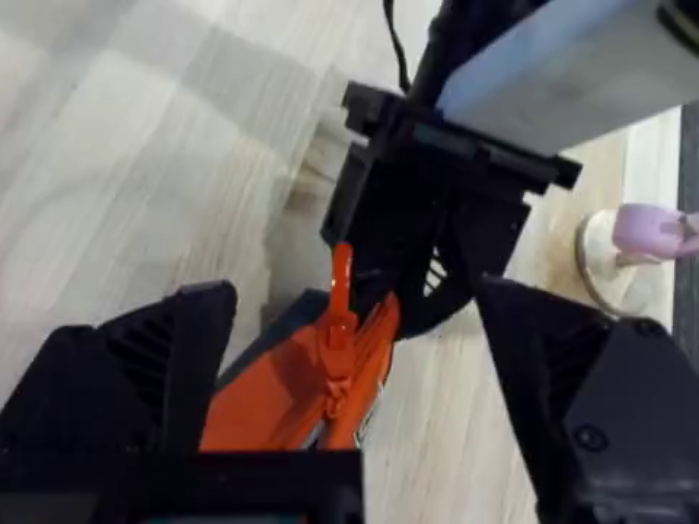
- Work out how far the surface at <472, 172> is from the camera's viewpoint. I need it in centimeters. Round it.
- It's 22 cm away.
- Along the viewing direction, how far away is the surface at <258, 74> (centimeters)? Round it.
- Depth: 37 cm.
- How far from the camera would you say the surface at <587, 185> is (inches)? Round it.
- The camera is 20 in from the surface at <587, 185>.
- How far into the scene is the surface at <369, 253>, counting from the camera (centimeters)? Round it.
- It's 24 cm away.
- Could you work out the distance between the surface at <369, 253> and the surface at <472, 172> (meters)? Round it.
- ~0.06 m
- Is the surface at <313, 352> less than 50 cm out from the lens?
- yes
